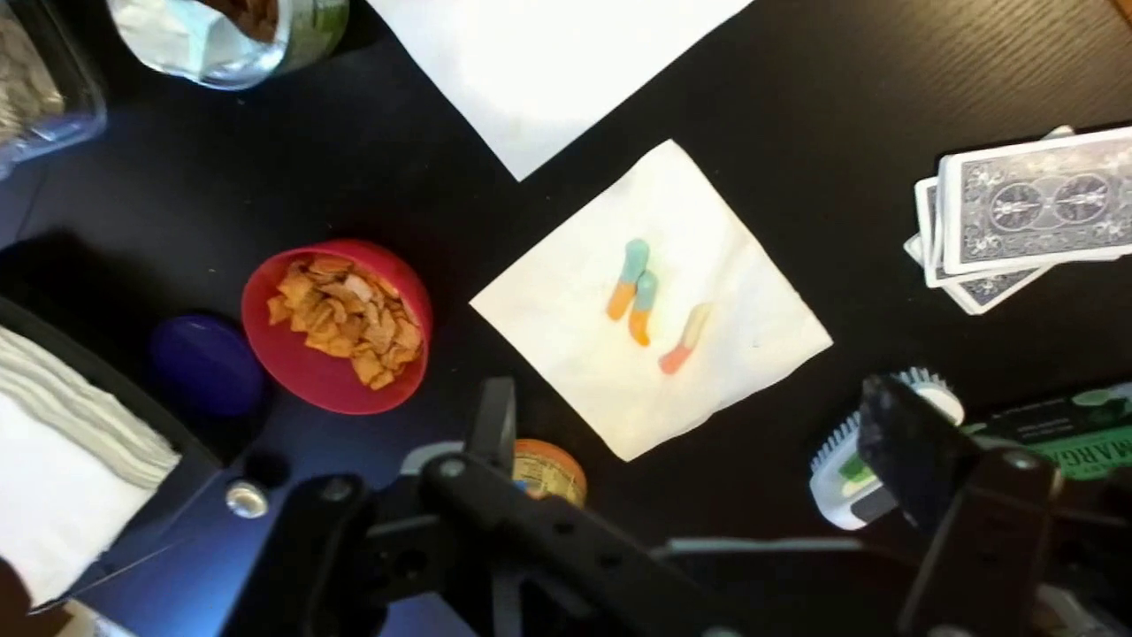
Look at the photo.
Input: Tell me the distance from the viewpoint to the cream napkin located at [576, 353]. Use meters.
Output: roughly 0.437 meters
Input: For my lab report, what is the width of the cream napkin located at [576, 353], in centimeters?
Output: roughly 17.1 centimeters
